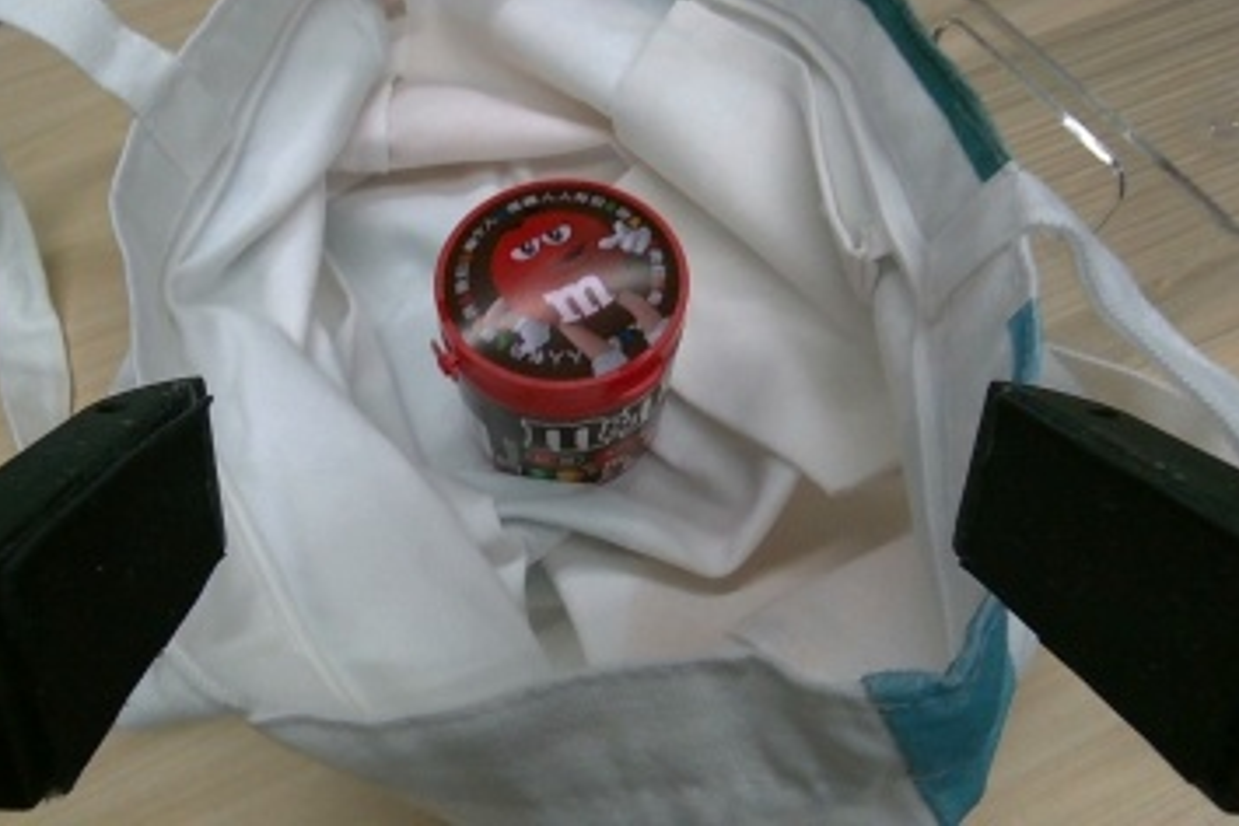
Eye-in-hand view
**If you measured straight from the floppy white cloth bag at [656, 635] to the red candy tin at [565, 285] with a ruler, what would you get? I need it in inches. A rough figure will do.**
approx. 4 inches

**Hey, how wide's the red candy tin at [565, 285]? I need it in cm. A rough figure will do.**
approx. 6 centimeters

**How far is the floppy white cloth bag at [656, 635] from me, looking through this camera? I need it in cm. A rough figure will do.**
approx. 21 centimeters

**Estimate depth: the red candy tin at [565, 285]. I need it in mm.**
approx. 188 millimeters

